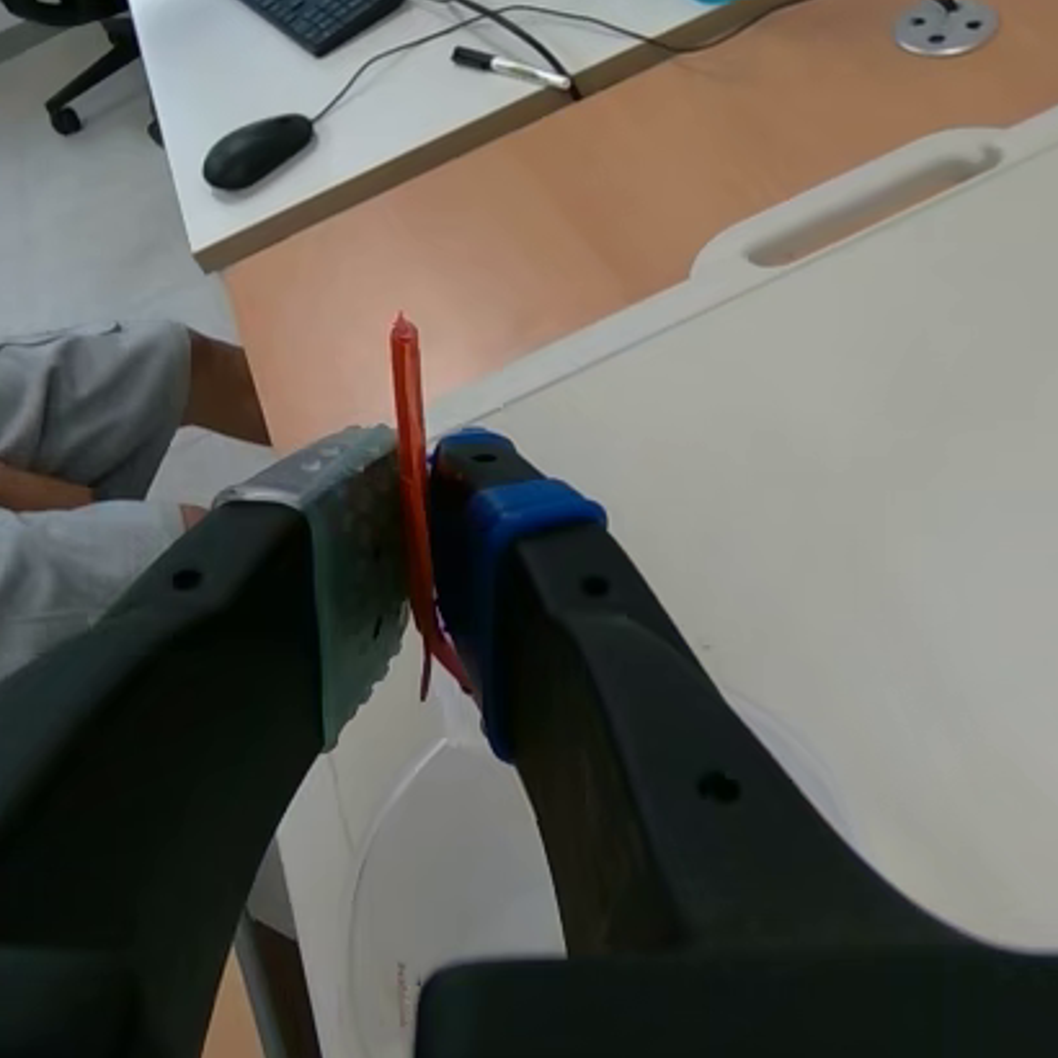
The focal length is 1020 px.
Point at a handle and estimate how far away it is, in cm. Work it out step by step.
Position in the image: (901, 179)
Endpoints: (693, 275), (1002, 133)
Apparent size = sqrt((1002 - 693)^2 + (275 - 133)^2) = 340 px
Actual size: about 12.9 cm
Depth = focal length * actual size / apparent size = 1020 * 12.9 / 340 = 38.7 cm
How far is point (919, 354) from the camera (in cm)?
32.8
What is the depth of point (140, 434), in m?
1.16
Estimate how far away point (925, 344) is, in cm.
33.0
